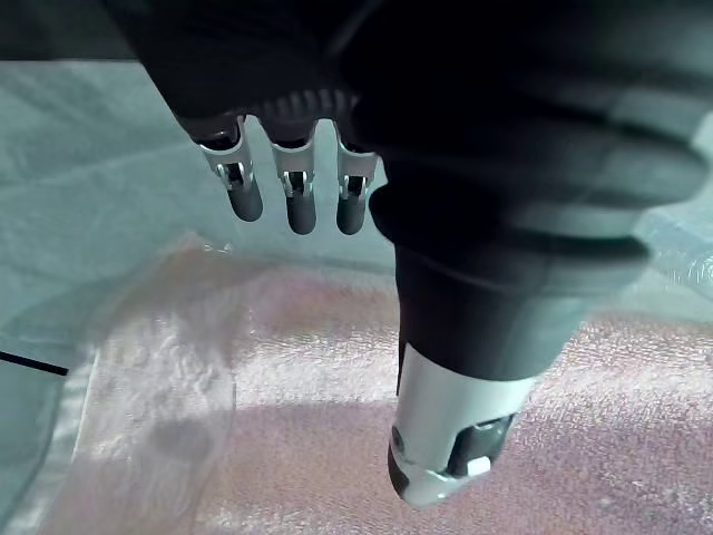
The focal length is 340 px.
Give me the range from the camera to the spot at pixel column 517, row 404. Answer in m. 0.077 meters
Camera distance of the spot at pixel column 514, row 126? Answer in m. 0.046 meters
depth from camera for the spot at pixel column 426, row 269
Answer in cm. 6.3 centimeters
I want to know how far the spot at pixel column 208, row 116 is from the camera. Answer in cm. 8.9 centimeters
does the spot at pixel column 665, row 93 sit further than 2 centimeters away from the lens Yes
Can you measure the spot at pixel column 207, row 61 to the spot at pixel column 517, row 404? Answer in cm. 10.1 centimeters
